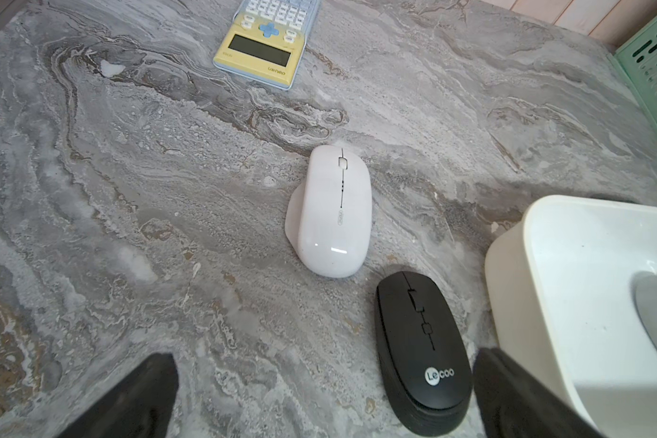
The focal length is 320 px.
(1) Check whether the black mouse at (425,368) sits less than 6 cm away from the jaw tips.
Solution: no
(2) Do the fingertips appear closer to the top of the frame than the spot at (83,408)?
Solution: yes
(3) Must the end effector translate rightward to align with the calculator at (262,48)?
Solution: no
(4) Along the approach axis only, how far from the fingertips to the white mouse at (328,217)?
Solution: around 13.8 cm
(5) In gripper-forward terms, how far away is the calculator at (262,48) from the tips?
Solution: around 28.4 cm
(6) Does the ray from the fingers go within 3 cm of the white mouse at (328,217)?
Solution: no
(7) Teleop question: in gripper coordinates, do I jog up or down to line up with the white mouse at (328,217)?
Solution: down
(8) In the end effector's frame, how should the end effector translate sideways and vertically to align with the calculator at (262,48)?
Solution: left 6.4 cm, up 5.5 cm
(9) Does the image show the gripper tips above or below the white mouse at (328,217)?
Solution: below
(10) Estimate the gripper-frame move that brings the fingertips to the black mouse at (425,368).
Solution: right 6.4 cm, down 10.3 cm, forward 6.8 cm
